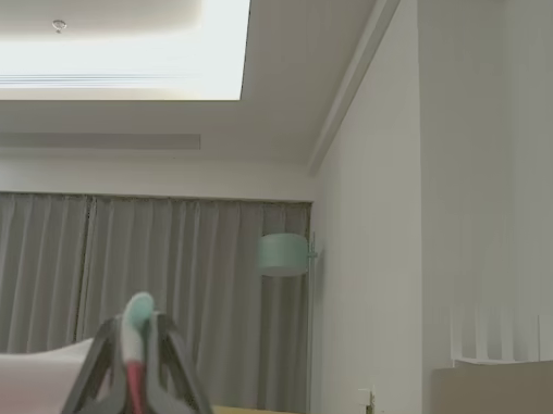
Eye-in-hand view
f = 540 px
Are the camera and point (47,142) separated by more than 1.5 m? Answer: Yes.
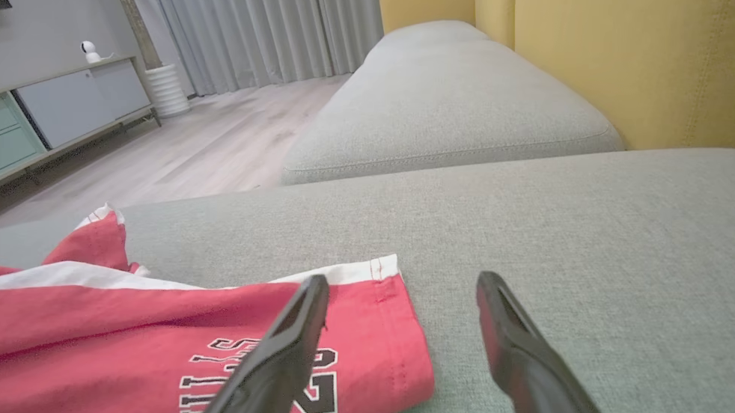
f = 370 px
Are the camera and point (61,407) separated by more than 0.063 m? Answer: Yes.
